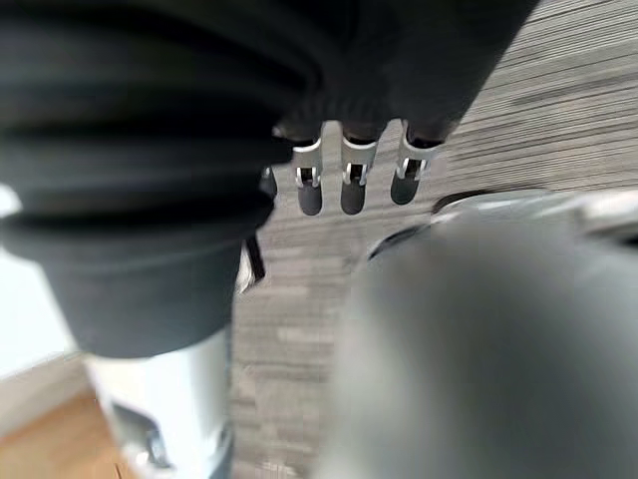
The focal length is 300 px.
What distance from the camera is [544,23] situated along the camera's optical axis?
48.3 centimetres

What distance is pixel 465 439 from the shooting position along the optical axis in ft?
0.417

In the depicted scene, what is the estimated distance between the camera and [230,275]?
7.2cm

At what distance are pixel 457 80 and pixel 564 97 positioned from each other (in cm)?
60.4

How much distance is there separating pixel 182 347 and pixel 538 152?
0.651 m

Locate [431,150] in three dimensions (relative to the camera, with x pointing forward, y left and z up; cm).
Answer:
(13.0, -5.2, 4.4)

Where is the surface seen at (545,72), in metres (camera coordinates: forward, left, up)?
(0.496, -0.392, 0.299)

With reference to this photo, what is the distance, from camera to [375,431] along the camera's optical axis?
145 mm

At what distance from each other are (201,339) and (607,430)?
155 mm

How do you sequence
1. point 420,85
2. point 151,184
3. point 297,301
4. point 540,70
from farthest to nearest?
point 297,301 → point 540,70 → point 420,85 → point 151,184

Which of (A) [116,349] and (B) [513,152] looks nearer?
(A) [116,349]

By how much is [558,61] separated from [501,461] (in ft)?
2.079

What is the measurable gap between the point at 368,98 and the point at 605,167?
2.081ft

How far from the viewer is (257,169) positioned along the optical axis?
64mm

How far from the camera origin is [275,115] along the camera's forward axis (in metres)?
0.062

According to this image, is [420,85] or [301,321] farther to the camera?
[301,321]

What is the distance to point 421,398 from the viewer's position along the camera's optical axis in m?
0.141

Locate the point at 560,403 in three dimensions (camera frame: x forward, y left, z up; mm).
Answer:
(123, -104, -63)

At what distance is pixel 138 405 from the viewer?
2.98 inches

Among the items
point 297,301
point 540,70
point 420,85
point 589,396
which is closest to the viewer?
point 420,85

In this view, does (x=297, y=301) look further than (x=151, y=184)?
Yes

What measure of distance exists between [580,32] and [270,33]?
2.234ft

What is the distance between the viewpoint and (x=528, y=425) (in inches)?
4.84
